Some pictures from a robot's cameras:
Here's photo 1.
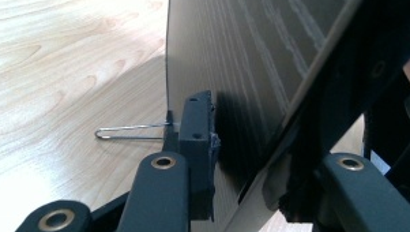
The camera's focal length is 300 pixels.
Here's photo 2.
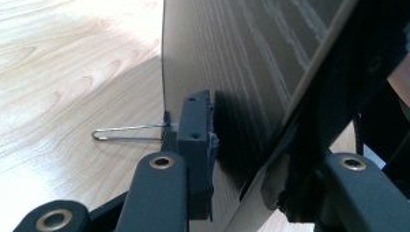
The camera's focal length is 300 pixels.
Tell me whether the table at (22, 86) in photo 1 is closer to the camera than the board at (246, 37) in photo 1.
no

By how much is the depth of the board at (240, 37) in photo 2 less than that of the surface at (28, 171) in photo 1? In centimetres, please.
14.8 centimeters

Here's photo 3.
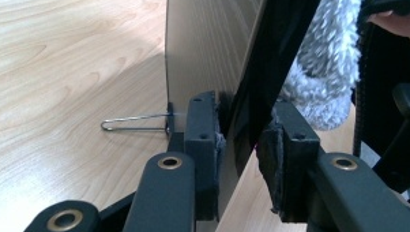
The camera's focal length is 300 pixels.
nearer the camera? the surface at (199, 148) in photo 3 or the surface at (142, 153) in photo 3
the surface at (199, 148) in photo 3

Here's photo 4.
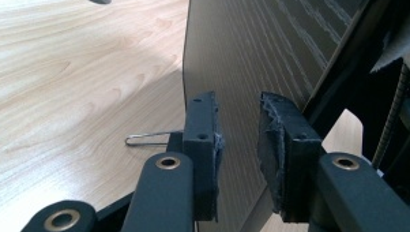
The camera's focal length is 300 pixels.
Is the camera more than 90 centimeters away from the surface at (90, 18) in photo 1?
no

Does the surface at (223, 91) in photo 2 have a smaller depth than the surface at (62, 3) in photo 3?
yes

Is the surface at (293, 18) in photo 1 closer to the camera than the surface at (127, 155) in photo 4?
yes

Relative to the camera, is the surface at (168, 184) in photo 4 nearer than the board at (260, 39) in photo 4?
yes

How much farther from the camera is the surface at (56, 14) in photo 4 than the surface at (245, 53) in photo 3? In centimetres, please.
31.8 centimeters

